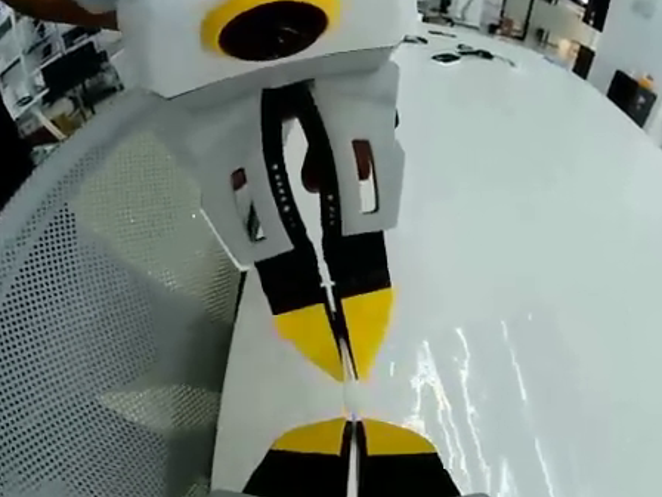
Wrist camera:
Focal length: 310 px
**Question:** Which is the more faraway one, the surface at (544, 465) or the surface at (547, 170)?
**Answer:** It's the surface at (547, 170).

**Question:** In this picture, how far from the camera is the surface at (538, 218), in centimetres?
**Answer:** 29.3 cm, roughly.

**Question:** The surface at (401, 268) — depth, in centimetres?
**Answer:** Maybe 24.7 cm.

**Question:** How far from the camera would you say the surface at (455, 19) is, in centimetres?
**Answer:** 407.1 cm, roughly.

